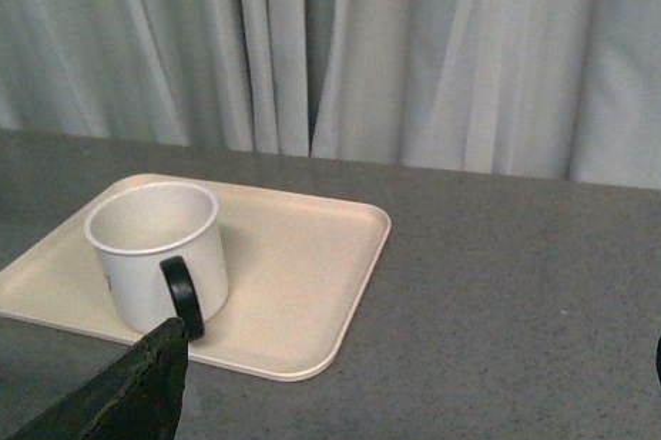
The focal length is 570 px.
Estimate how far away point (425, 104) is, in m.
0.606
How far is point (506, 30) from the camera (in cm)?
54.2
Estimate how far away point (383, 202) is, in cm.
60.1
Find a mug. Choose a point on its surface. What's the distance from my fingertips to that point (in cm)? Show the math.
Where the fingertips would meet: at (420, 337), depth ≈ 10.0 cm
Mug: at (153, 232), depth ≈ 46.2 cm
Ahead = object depth − fingertip depth = 46.2 − 10.0 = 36.2 cm
Right of the fingertips ≈ -19.0 cm
Down from the fingertips ≈ -0.4 cm
Distance = √(ahead² + right² + down²) = √(36.2² + (-19.0)² + (-0.4)²) = 40.9 cm
